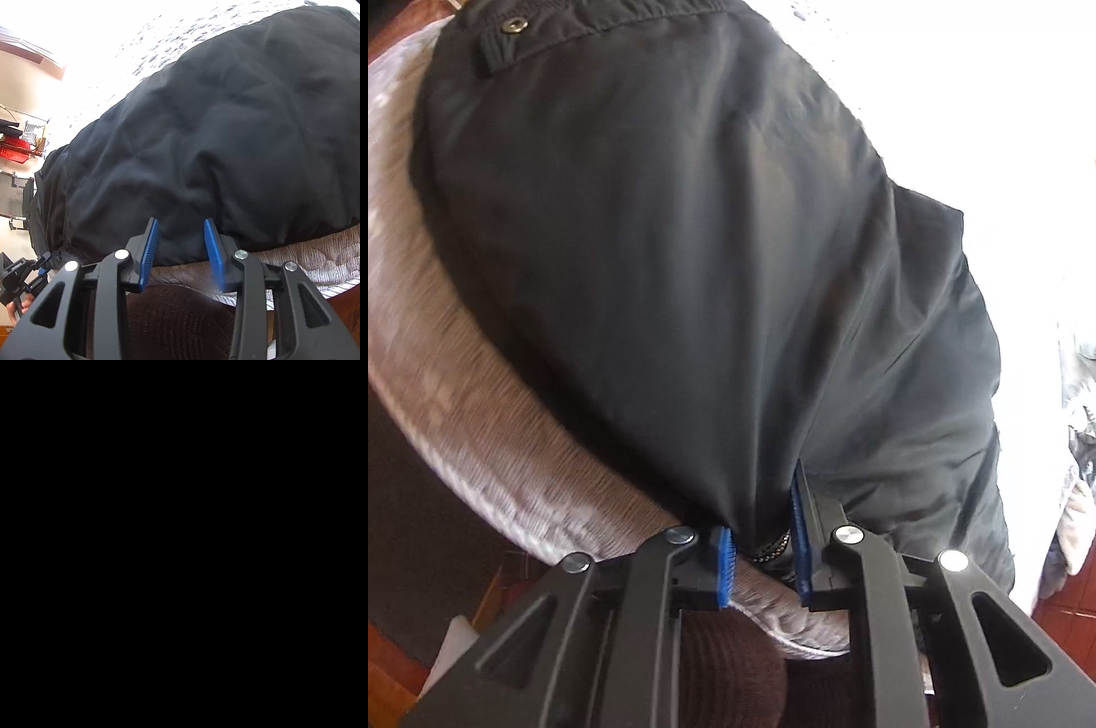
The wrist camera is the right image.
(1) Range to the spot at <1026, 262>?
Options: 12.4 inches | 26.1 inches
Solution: 26.1 inches
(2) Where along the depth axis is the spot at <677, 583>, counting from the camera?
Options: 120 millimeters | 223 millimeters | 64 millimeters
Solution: 64 millimeters
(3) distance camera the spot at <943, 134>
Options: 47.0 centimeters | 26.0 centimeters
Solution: 47.0 centimeters
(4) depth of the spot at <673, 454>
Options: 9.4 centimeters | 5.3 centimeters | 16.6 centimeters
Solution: 9.4 centimeters
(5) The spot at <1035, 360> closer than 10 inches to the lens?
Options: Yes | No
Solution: No
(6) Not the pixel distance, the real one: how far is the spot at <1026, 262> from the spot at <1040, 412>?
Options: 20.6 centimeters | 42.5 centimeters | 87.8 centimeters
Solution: 42.5 centimeters
